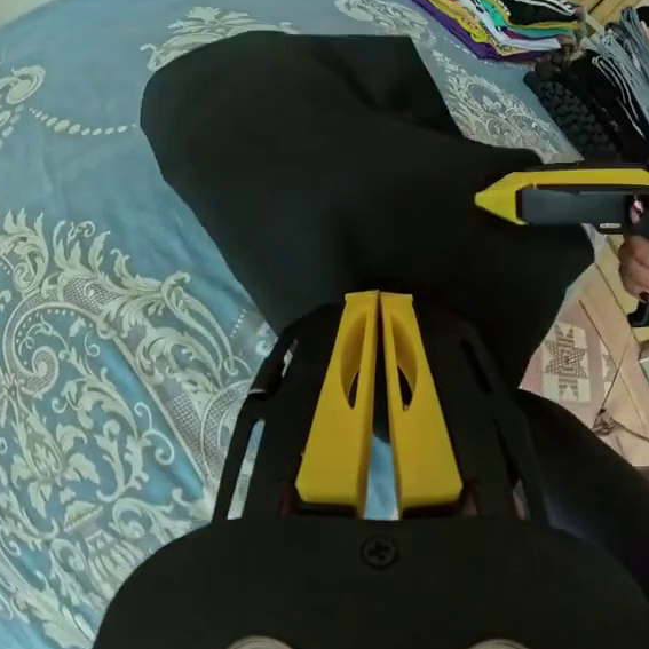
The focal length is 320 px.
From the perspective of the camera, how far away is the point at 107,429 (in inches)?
8.79

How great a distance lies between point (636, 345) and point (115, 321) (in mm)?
2452

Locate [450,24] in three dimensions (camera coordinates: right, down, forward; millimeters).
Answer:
(282, -757, 549)

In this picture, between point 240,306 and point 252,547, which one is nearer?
point 252,547

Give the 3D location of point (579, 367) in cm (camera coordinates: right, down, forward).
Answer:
(120.2, 22.4, 121.3)

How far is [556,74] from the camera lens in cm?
50.4

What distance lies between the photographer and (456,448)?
0.068 meters

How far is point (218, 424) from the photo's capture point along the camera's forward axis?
0.245 metres

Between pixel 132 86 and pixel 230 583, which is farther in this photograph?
pixel 132 86

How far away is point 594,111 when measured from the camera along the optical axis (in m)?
0.472

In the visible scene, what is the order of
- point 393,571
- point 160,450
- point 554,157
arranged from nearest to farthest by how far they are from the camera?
point 393,571 → point 160,450 → point 554,157

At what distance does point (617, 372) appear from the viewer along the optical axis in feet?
4.277

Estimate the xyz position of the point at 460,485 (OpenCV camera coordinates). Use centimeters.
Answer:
(2.8, 3.6, 6.1)

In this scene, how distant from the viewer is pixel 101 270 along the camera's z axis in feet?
0.837

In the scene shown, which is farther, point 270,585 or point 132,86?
point 132,86

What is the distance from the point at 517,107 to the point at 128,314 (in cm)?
77.6

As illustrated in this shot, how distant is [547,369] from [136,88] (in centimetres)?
153.3

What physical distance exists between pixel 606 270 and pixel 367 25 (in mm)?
1864

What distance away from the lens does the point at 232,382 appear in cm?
25.7

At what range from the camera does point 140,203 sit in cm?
27.9

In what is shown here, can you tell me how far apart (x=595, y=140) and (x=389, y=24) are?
55.3 centimetres

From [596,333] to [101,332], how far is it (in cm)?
195.0

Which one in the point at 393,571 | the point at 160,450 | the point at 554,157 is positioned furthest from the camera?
the point at 554,157
